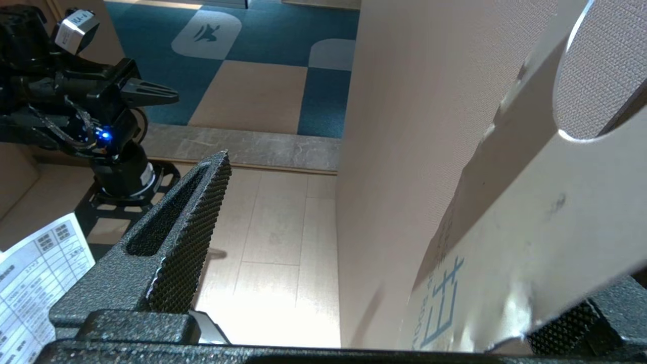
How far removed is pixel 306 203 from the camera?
4.147 feet

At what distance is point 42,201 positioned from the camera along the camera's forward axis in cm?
120.0

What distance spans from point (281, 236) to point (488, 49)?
102.3cm

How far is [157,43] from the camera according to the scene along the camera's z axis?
7.063 ft

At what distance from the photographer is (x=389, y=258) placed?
1.451 feet

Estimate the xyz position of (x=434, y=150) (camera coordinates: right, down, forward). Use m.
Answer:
(0.100, -0.030, 0.297)

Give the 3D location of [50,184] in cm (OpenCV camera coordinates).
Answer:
(-105.9, 0.5, 125.9)

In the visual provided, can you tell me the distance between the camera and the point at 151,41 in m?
2.16

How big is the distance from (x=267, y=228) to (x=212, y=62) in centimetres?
127.8

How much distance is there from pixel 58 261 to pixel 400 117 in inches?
16.23

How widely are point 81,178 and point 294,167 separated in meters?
0.84

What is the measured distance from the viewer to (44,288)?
327mm

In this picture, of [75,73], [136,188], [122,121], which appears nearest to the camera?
[75,73]

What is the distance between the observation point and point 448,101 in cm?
27.0

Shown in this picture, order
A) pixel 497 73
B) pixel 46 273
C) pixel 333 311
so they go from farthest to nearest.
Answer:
pixel 333 311 > pixel 46 273 > pixel 497 73

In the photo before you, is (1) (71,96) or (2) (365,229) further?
(2) (365,229)

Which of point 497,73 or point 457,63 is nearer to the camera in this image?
point 497,73

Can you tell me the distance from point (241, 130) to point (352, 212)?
894mm

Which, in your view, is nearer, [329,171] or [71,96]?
[71,96]

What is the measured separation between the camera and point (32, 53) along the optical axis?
41.6 cm

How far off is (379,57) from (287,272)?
747 millimetres

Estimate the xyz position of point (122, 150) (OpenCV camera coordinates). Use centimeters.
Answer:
(-32.8, -5.4, 53.1)

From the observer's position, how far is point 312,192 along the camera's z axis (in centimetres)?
130.2
